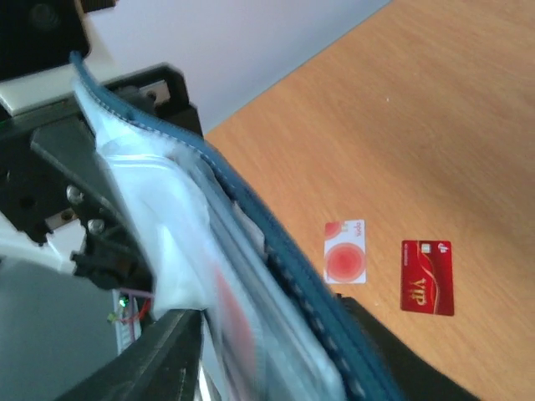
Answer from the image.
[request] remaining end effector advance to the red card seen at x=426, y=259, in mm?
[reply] 243 mm
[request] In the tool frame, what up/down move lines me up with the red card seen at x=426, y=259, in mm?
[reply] Down 158 mm
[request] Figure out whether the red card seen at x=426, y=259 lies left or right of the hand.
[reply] Right
